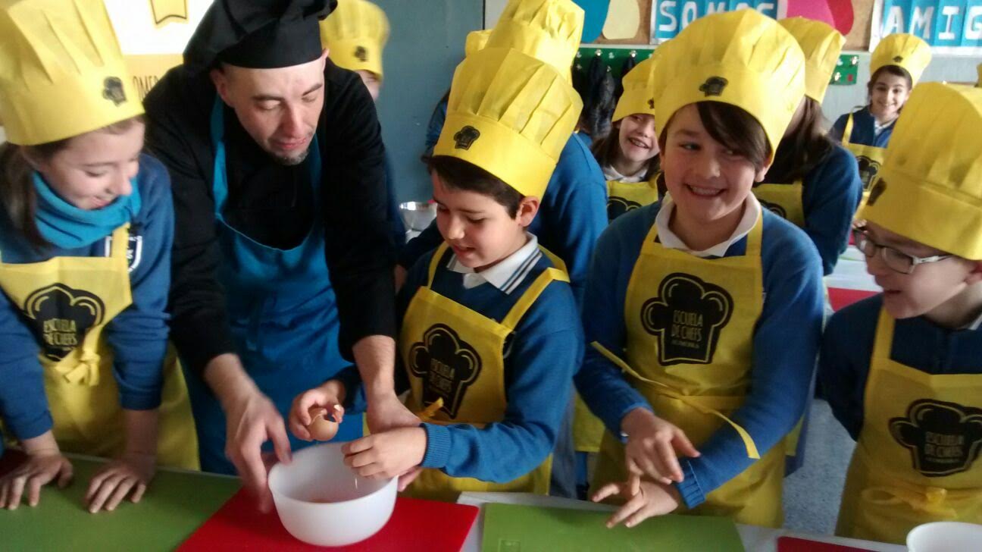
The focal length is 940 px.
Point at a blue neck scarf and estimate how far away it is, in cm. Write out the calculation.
Pixel: (78, 219)
Endpoints: (35, 217), (136, 215)
Span in pixels = √((136 − 35)² + (217 − 215)²) = 101 px
Physical span ≈ 14.5 cm
Depth = focal length × physical span ÷ span in pixels = 940 × 14.5 ÷ 101 = 135.0 cm
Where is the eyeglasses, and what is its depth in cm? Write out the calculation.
Pixel: (891, 253)
Endpoints: (852, 239), (952, 256)
Span in pixels = √((952 − 852)² + (256 − 239)²) = 101 px
Physical span ≈ 14.1 cm
Depth = focal length × physical span ÷ span in pixels = 940 × 14.1 ÷ 101 = 131.2 cm
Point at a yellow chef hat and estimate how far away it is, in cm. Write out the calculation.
Pixel: (733, 69)
Endpoints: (658, 65), (803, 75)
Span in pixels = √((803 − 658)² + (75 − 65)²) = 145 px
Physical span ≈ 22.9 cm
Depth = focal length × physical span ÷ span in pixels = 940 × 22.9 ÷ 145 = 148.5 cm
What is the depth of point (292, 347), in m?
1.79
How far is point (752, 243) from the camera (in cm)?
147.8
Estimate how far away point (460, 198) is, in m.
1.45
